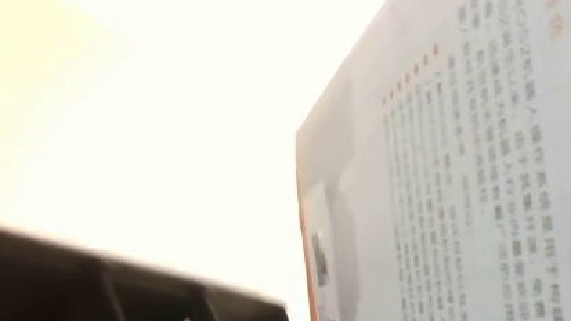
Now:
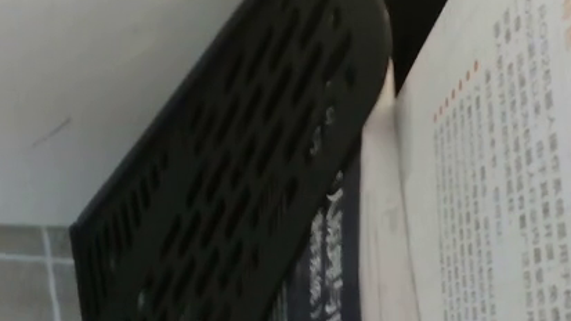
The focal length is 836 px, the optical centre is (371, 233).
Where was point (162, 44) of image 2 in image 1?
out of view
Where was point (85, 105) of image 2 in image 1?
out of view
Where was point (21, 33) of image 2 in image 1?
out of view
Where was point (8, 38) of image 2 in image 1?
out of view
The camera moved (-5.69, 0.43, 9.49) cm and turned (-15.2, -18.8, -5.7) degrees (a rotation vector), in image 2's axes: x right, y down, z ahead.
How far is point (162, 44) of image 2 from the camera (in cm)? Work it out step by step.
Same point in image 1: out of view, so can't triangulate
Depth by eye ≈ 40.7 cm
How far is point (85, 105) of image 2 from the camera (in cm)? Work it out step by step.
Same point in image 1: out of view, so can't triangulate
Depth by eye ≈ 42.8 cm
